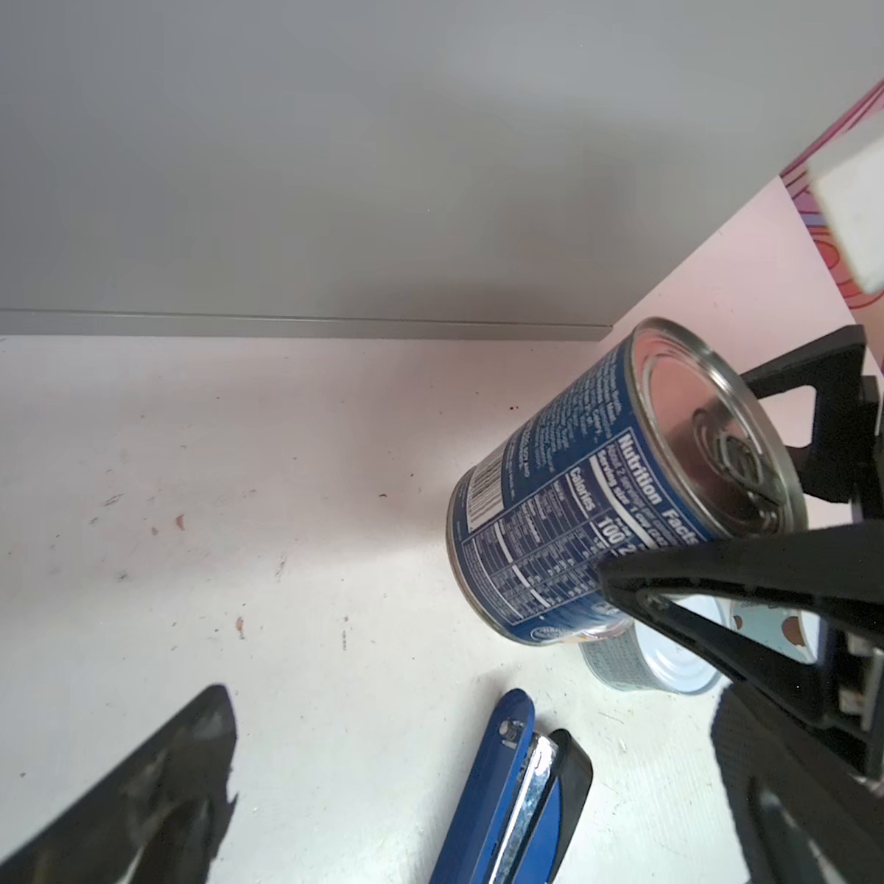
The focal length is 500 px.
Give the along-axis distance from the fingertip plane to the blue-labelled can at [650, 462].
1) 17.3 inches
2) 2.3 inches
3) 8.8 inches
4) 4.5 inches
2
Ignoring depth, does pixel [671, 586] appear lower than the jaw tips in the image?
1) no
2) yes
1
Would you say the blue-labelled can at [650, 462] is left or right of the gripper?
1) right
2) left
1
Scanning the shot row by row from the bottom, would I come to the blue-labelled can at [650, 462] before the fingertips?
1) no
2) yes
1
